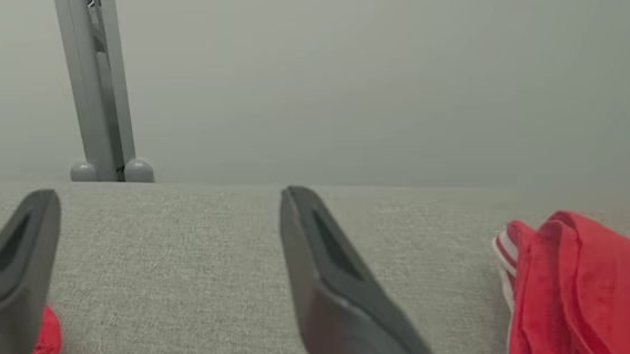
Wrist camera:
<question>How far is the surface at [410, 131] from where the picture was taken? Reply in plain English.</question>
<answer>The surface at [410, 131] appears at a camera distance of 66.9 cm.</answer>
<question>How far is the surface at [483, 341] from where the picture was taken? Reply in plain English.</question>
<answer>The surface at [483, 341] appears at a camera distance of 27.6 cm.</answer>
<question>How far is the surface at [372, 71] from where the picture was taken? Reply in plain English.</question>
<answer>The surface at [372, 71] appears at a camera distance of 63.5 cm.</answer>
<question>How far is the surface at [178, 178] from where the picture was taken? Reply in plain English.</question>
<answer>The surface at [178, 178] appears at a camera distance of 70.2 cm.</answer>
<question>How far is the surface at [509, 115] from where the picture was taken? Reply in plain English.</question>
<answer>The surface at [509, 115] appears at a camera distance of 66.0 cm.</answer>
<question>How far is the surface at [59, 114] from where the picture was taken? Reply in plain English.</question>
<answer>The surface at [59, 114] appears at a camera distance of 64.8 cm.</answer>
